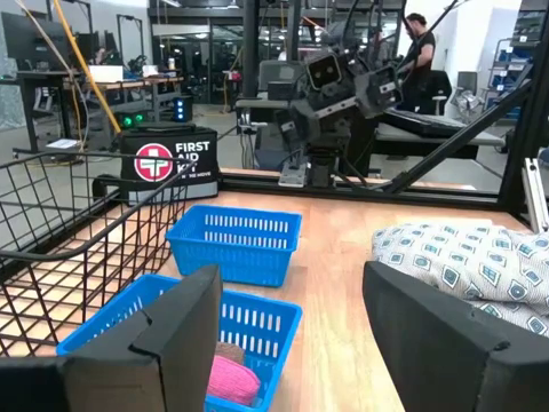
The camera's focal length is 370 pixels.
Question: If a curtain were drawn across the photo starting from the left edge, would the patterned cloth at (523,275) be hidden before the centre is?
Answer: no

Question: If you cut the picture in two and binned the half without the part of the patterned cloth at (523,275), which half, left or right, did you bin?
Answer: left

